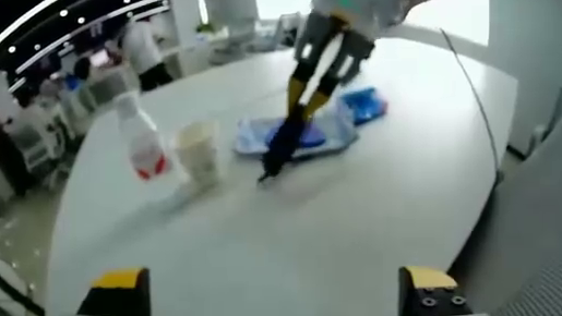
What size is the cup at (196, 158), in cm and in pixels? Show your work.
True size ~ 9.9 cm
Endpoints: (194, 123), (199, 187)
Apparent size = sqrt((199 - 194)**2 + (187 - 123)**2) = 64 px
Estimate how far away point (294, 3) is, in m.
2.995
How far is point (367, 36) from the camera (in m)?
0.185
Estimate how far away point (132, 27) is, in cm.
182.0
